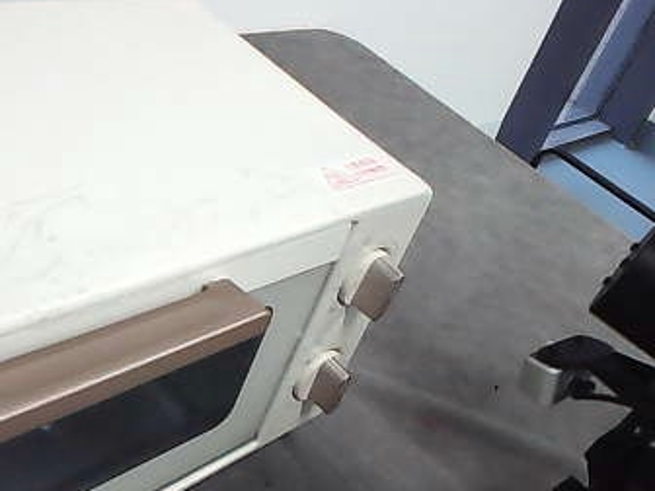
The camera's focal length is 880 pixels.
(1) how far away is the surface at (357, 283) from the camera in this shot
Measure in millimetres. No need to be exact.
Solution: ~459 mm
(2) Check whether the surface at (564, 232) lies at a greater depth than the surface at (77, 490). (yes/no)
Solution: yes
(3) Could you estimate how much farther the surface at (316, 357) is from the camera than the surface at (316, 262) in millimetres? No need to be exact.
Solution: ~75 mm
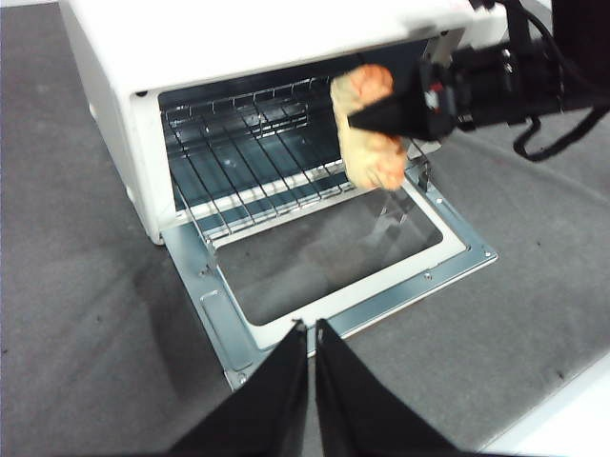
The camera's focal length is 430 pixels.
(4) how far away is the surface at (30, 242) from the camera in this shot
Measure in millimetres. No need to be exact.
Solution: ~408 mm
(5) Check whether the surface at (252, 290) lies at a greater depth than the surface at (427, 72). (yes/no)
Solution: yes
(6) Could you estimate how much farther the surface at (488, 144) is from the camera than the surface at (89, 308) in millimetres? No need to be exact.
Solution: ~224 mm
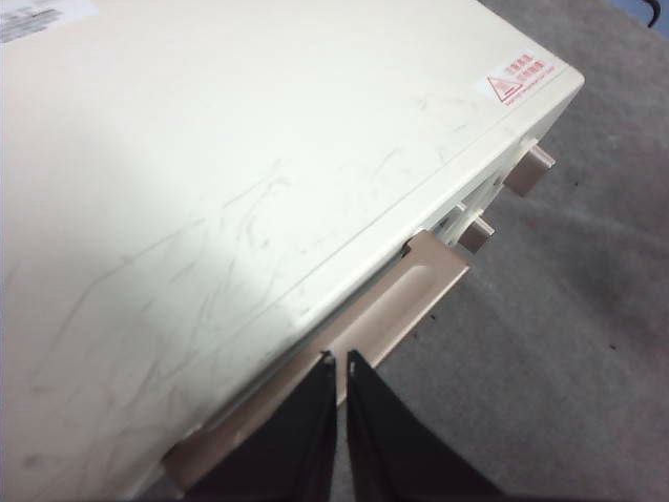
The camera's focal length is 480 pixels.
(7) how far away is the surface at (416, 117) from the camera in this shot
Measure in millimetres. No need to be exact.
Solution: ~223 mm
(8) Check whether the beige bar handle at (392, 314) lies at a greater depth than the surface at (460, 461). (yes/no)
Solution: yes
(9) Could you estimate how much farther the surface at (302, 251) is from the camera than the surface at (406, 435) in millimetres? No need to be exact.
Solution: ~98 mm
